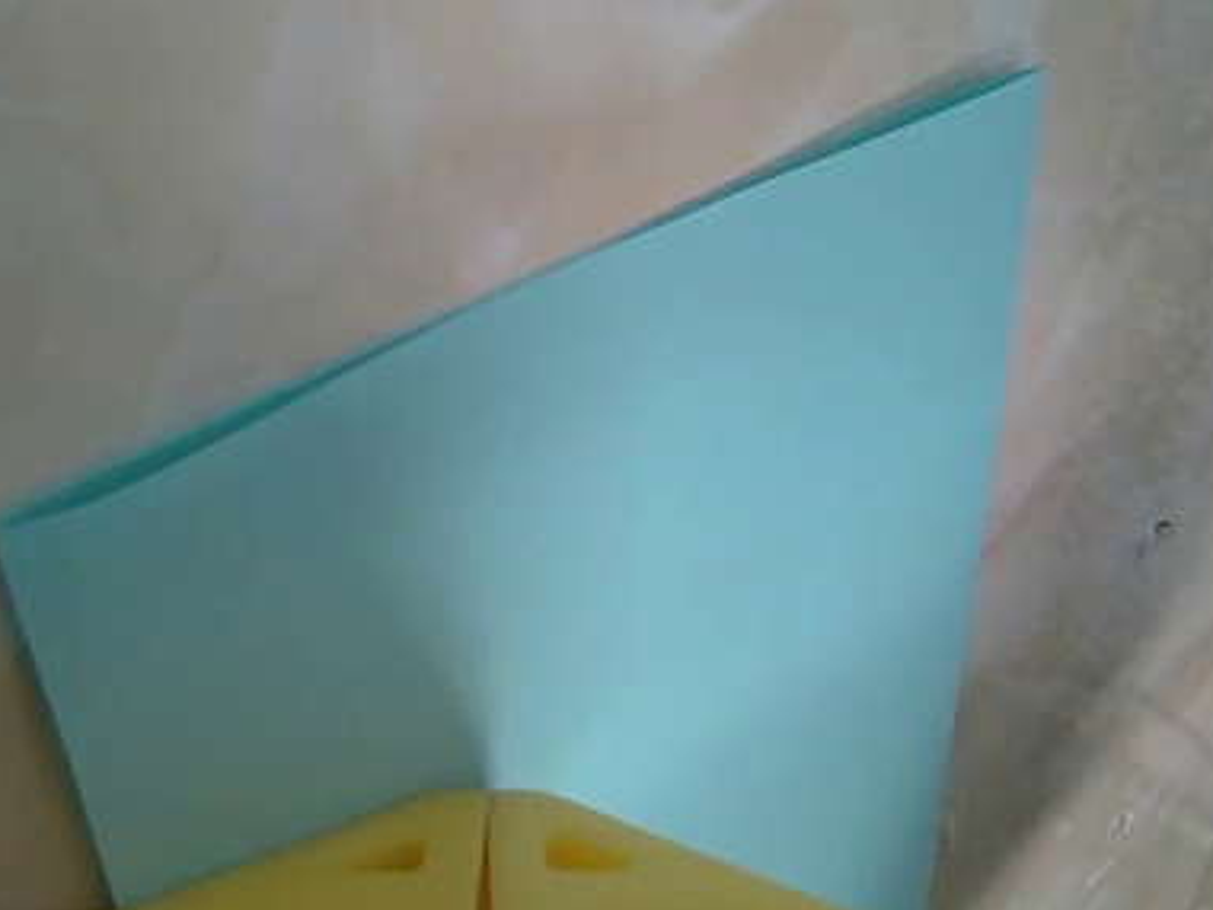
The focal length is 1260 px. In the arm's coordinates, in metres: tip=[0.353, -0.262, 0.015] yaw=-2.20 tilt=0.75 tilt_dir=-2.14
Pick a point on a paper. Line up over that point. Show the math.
Paper: at (617, 541)
Spot straight below the gripper: (481, 846)
Offset right in the image ≈ 0.013 m
Offset up in the image ≈ 0.022 m
Image right, in the arm's axes = (cos(yaw), sin(yaw)) = (cos(-2.20), sin(-2.20)) = (-0.589, -0.808)
Image up, in the arm's axes = (-sin(yaw), cos(yaw)) = (0.808, -0.589)
Move = offset right · image right + offset up · image up = 0.013 · (-0.589, -0.808) + 0.022 · (0.808, -0.589) = (0.010, -0.023) m
Target = tip + move = (0.353, -0.262) + (0.010, -0.023) = (0.363, -0.285) m
Distance to move = √(0.010² + (-0.023)²) = 0.025 m
Lined up to begin with (within 0.02 m)? 0.025 ≥ 0.02, so no
